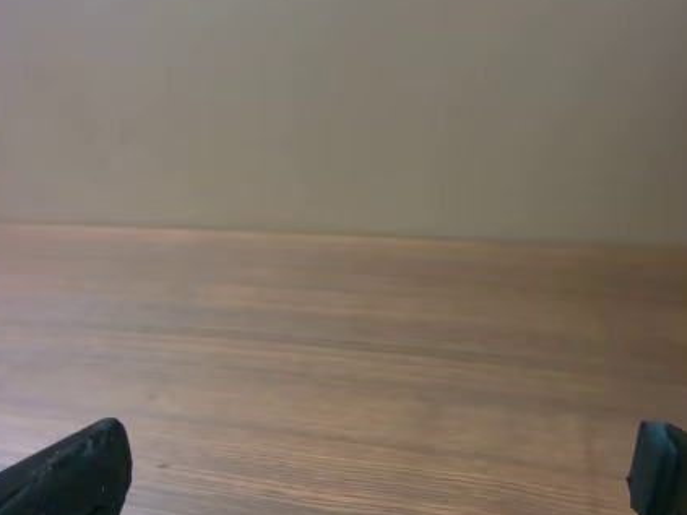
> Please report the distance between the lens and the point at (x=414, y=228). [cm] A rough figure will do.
Estimated at 63 cm.
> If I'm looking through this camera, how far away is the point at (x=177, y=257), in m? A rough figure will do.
The depth is 0.63 m.
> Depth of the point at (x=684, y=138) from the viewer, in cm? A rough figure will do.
About 51 cm from the camera.
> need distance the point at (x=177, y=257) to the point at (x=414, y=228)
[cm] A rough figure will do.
Roughly 28 cm in a straight line.
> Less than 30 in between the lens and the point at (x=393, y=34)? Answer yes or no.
Yes
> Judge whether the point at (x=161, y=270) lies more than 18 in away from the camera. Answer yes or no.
Yes
